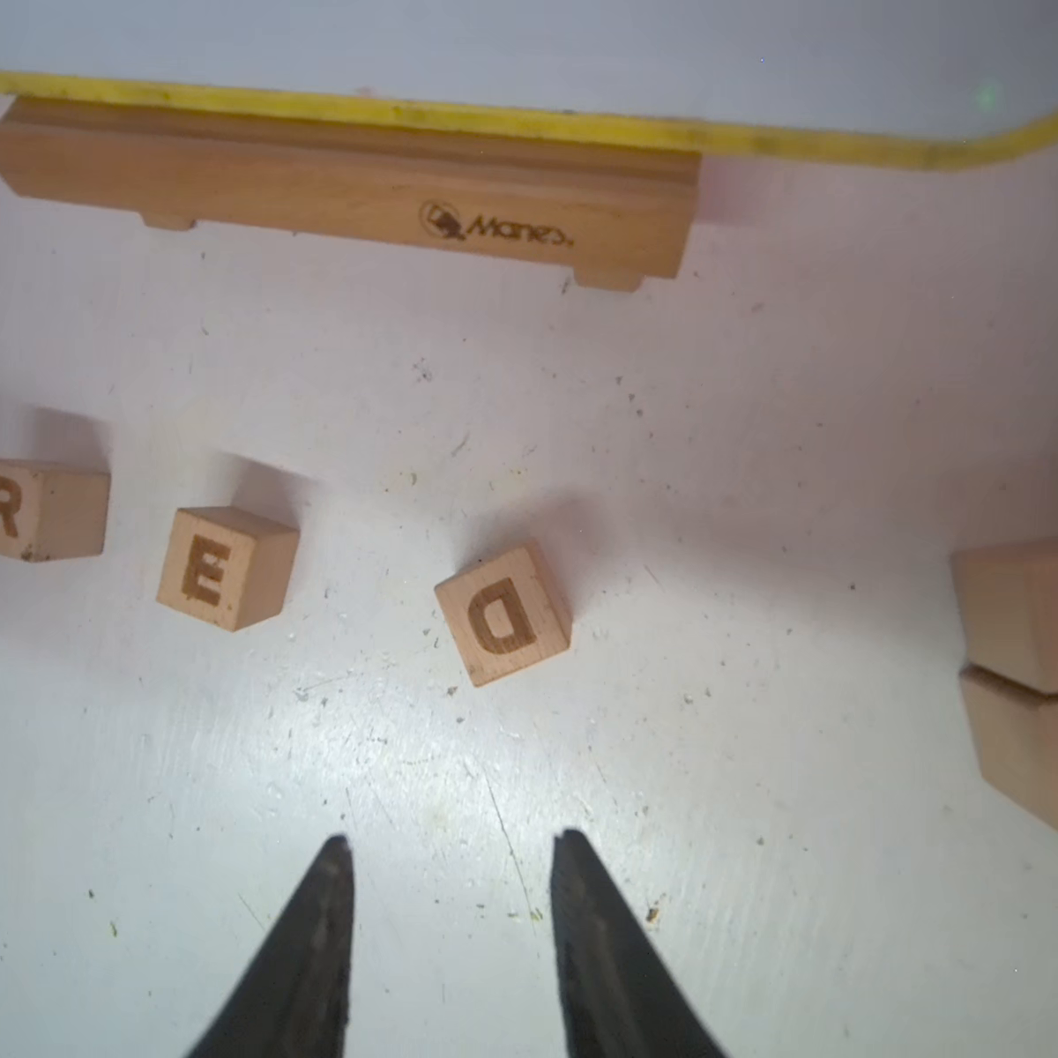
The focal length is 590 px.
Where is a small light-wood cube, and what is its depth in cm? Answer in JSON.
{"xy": [502, 604], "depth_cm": 16.8}
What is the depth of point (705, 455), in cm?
18.3
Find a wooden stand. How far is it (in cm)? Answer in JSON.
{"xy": [531, 200], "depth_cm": 13.4}
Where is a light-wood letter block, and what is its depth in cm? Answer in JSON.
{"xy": [38, 504], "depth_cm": 20.4}
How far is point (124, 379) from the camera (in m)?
0.228
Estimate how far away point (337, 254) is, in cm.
20.7
